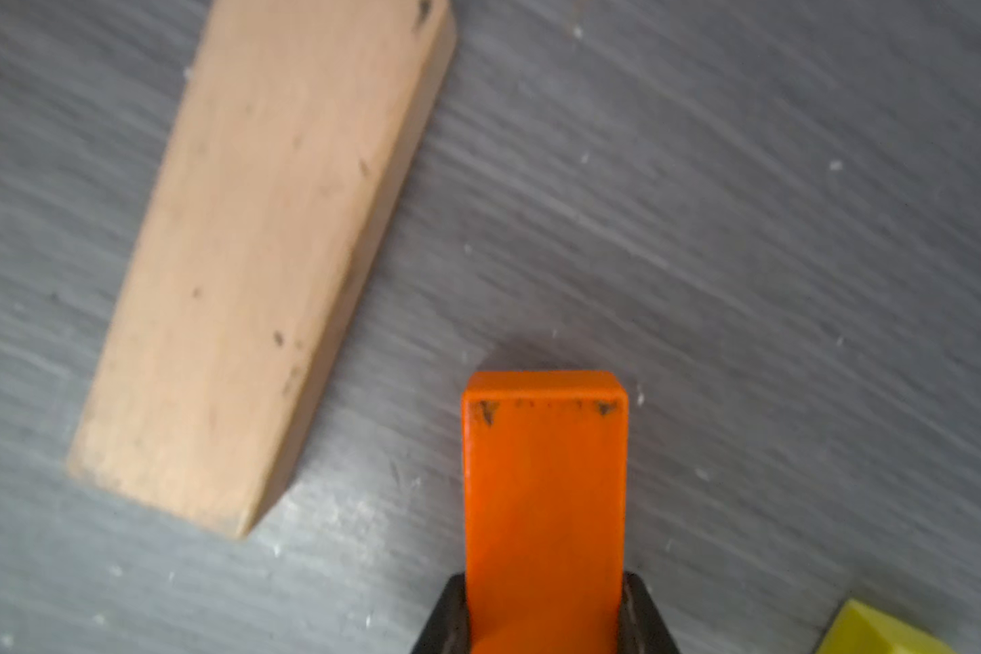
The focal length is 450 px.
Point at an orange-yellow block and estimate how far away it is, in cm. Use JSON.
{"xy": [542, 421], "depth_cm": 7.5}
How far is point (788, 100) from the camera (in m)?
0.09
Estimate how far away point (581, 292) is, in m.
0.09
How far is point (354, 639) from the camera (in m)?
0.10
